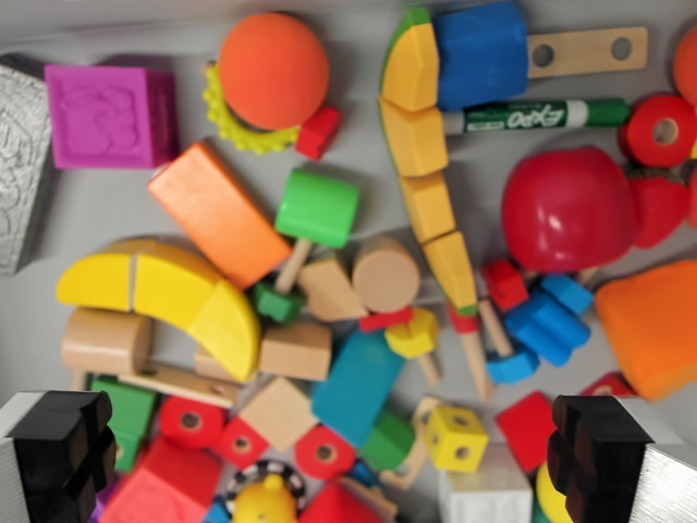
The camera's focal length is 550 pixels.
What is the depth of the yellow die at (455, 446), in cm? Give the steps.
Physical size ≈ 4.4 cm
Endpoints: (454, 471), (459, 408)
Size in pixels = sqrt((459 - 454)^2 + (471 - 408)^2) = 63 px
Depth = focal length * physical size / size in pixels = 550 * 4.4 / 63 = 38.4 cm
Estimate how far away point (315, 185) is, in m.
0.338
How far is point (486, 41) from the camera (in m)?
0.300
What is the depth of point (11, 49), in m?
0.339
